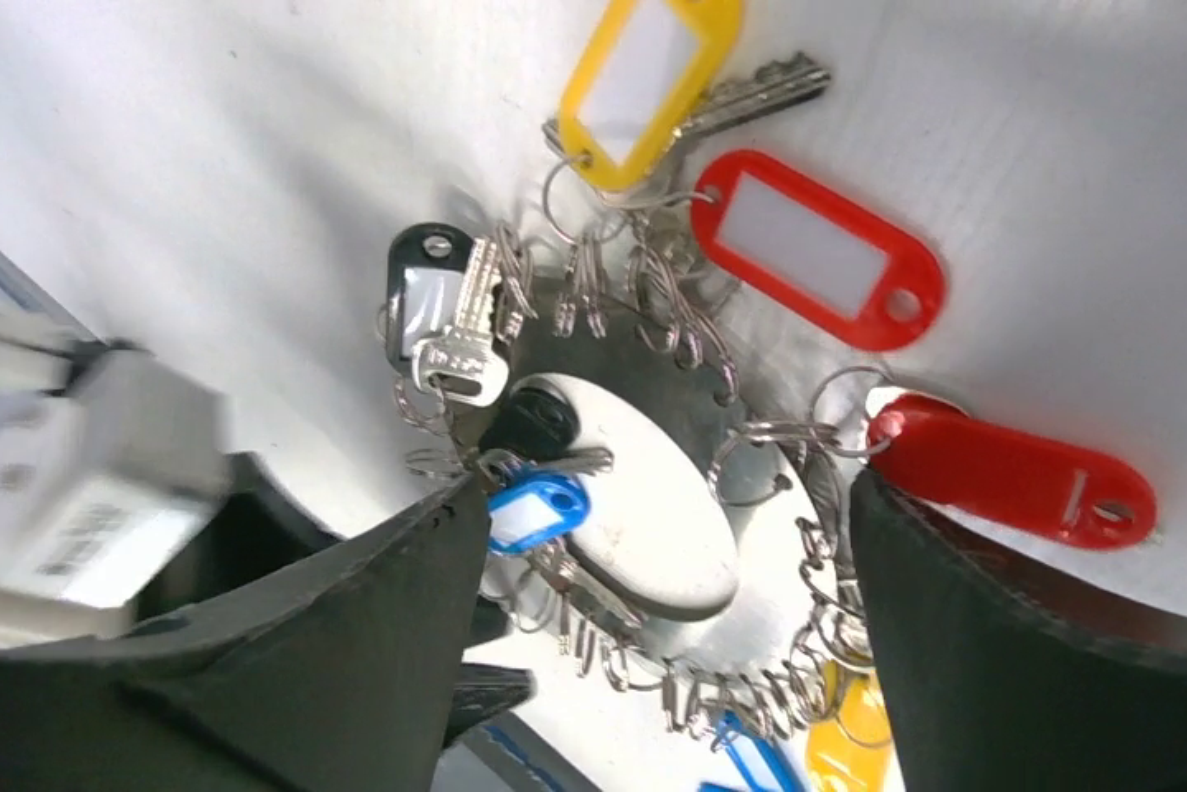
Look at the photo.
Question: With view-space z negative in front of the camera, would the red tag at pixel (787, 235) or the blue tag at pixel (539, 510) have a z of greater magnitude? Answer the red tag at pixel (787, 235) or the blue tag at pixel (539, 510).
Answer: the blue tag

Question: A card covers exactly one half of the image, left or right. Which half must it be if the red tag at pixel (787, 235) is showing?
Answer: left

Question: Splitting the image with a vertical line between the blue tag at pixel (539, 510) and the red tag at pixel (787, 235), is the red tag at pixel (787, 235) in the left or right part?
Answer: right

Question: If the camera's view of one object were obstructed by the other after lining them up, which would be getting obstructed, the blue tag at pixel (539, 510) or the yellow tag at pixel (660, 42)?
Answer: the blue tag

